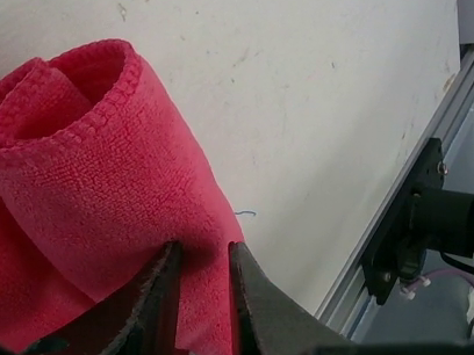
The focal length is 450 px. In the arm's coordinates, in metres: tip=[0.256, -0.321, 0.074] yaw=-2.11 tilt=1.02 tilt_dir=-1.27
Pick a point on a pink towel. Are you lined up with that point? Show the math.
Pink towel: at (18, 215)
Spot straight below the gripper: (205, 246)
Error right in the image ≈ -0.054 m
Error up in the image ≈ 0.018 m
Image right, in the arm's axes = (cos(yaw), sin(yaw)) = (cos(-2.11), sin(-2.11)) = (-0.513, -0.858)
Image up, in the arm's axes = (-sin(yaw), cos(yaw)) = (0.858, -0.513)
Move = error right × image right + error up × image up = -0.054 × (-0.513, -0.858) + 0.018 × (0.858, -0.513) = (0.043, 0.037) m
Goal = tip + move = (0.256, -0.321) + (0.043, 0.037) = (0.299, -0.284) m
Length of the move = √(0.043² + 0.037²) = 0.057 m
Lined up (within 0.02 m)? 0.057 ≥ 0.02, so no
